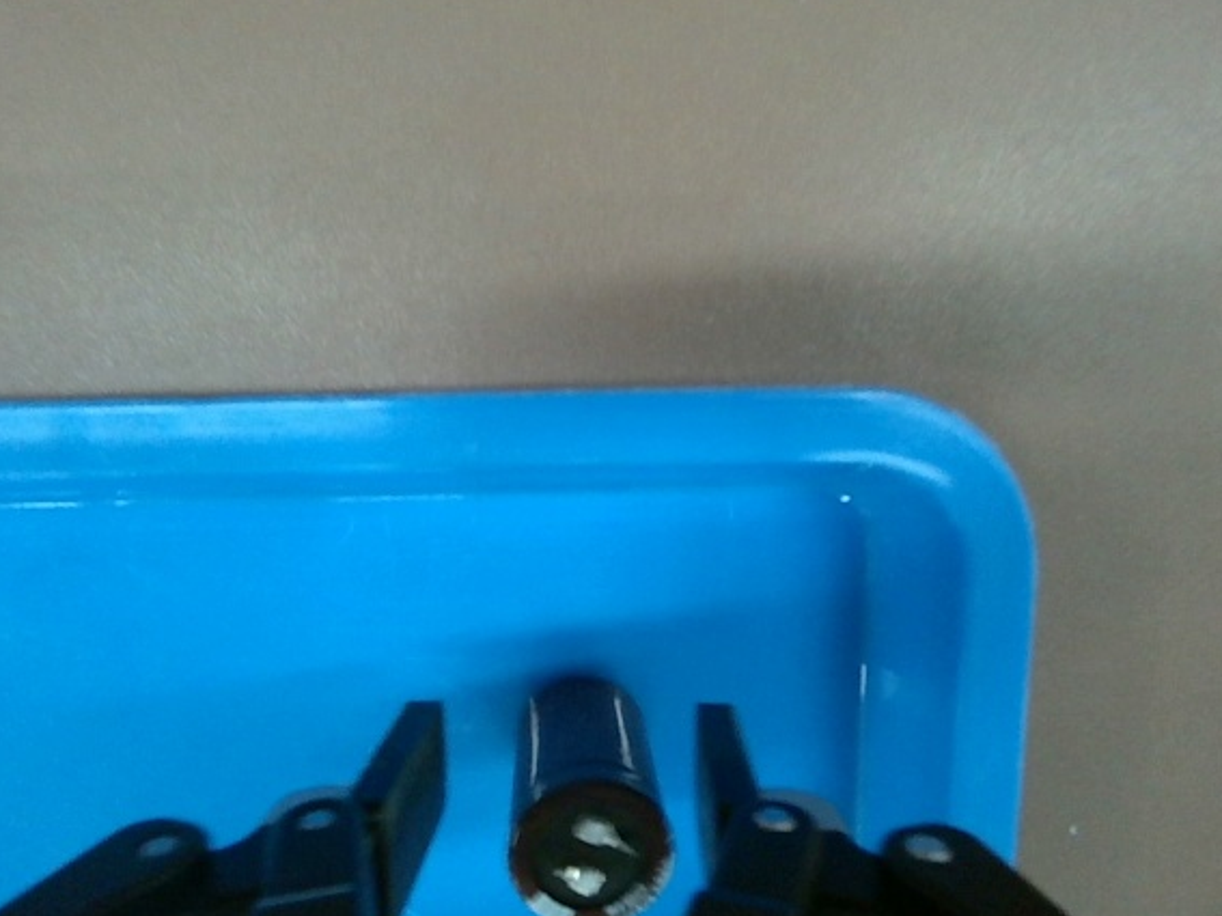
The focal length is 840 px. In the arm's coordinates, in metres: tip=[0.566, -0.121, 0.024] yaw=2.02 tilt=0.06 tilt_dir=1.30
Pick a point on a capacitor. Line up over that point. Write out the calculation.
Capacitor: at (587, 805)
Going straight down, the gripper lands at: (566, 777)
Error right in the image ≈ 0.004 m
Error up in the image ≈ 0.005 m (measured in the arm's xy plane; from this camera angle, the point appears below the landing spot)
Image right, in the arm's axes = (cos(yaw), sin(yaw)) = (cos(2.02), sin(2.02)) = (-0.434, 0.901)
Image up, in the arm's axes = (-sin(yaw), cos(yaw)) = (-0.901, -0.434)
Move = error right · image right + error up · image up = 0.004 · (-0.434, 0.901) + 0.005 · (-0.901, -0.434) = (-0.006, 0.001) m
Goal = tip + move = (0.566, -0.121) + (-0.006, 0.001) = (0.560, -0.120) m
Length of the move = √((-0.006)² + 0.001²) = 0.006 m
Lined up before moving (within 0.02 m)? 0.006 < 0.02, so yes
